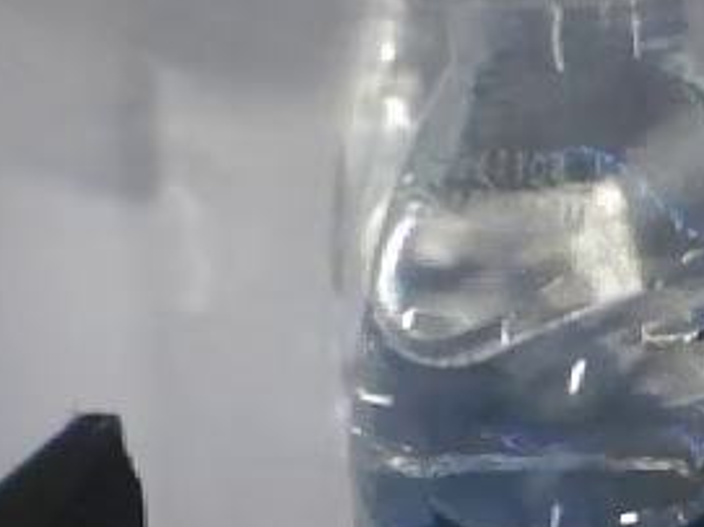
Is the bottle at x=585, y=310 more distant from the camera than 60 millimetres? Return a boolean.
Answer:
True
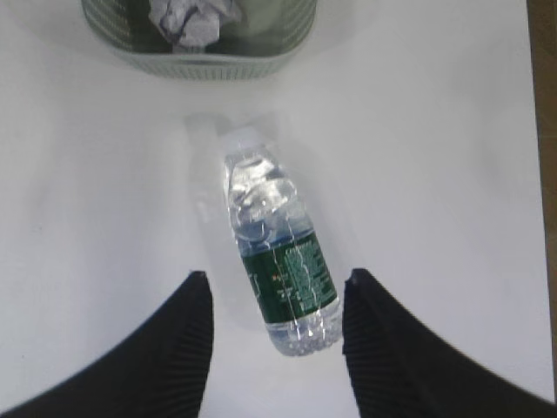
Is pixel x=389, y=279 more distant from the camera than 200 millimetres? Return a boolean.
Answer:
True
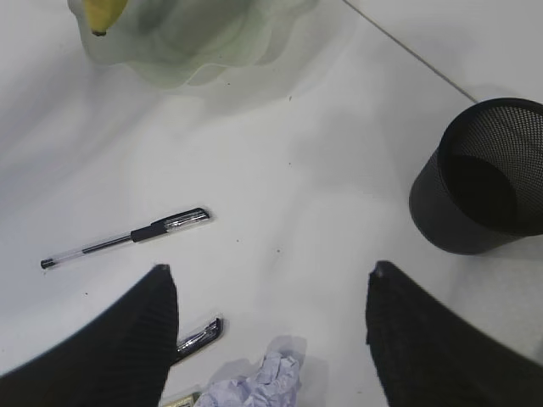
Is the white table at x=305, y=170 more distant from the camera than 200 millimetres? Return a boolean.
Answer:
True
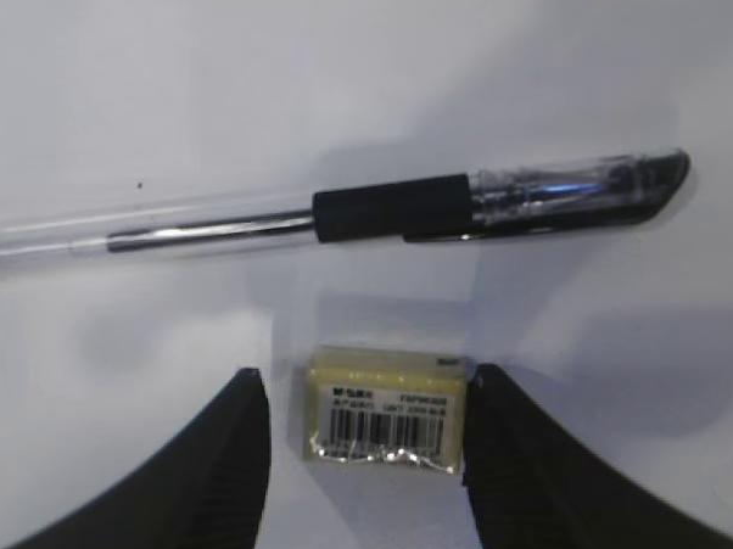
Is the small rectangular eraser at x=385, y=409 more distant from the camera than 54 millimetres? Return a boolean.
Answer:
True
